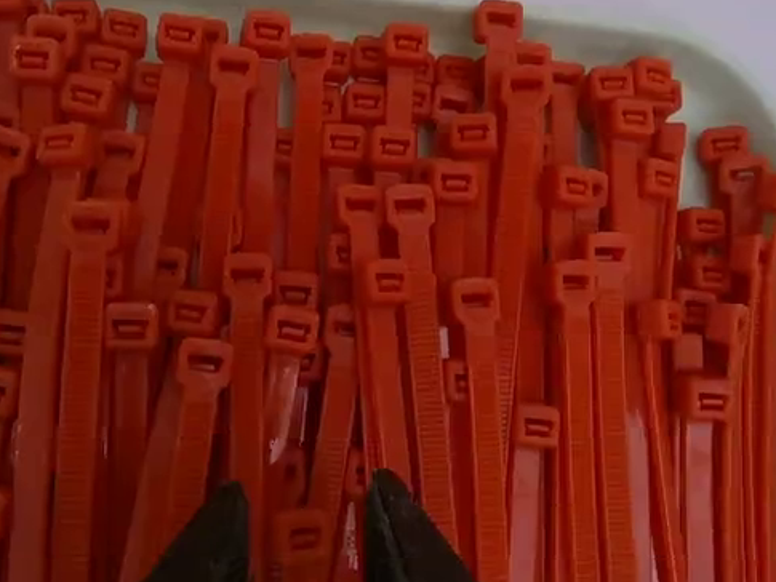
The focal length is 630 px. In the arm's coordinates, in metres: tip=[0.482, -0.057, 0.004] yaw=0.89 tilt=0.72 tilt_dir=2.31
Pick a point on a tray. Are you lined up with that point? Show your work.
Tray: at (703, 51)
Where the gripper would land if it went straight down: (299, 501)
Error right in the image ≈ 0.093 m
Error up in the image ≈ 0.096 m
Image right, in the arm's axes = (cos(yaw), sin(yaw)) = (cos(0.89), sin(0.89)) = (0.629, 0.777)
Image up, in the arm's axes = (-sin(yaw), cos(yaw)) = (-0.777, 0.629)
Move = error right × image right + error up × image up = 0.093 × (0.629, 0.777) + 0.096 × (-0.777, 0.629) = (-0.016, 0.133) m
Goal = tip + move = (0.482, -0.057) + (-0.016, 0.133) = (0.466, 0.076) m
Distance to move = √((-0.016)² + 0.133²) = 0.134 m
Lined up (within 0.02 m)? 0.134 ≥ 0.02, so no
